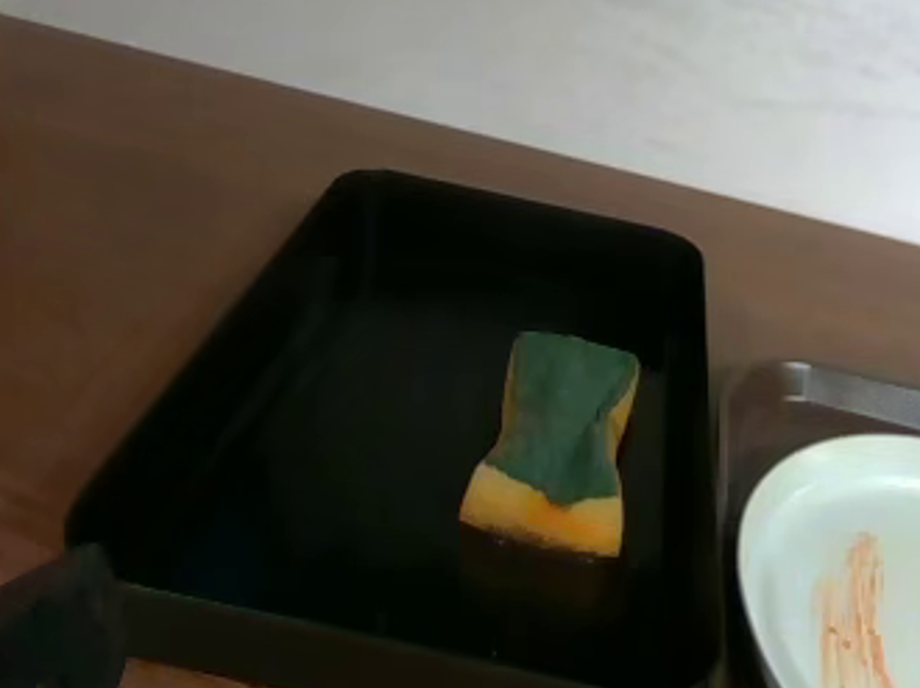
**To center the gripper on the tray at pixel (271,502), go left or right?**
Left, judging by the image.

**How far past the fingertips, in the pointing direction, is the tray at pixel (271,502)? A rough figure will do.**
18 cm or so.

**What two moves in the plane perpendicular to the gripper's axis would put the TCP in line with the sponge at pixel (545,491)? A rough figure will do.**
You'd move 1 cm left and 13 cm down.

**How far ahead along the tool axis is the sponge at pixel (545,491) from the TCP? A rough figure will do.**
Something like 18 cm.

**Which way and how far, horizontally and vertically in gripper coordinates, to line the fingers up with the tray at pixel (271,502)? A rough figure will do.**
It's 10 cm left and 14 cm down in the gripper's frame.

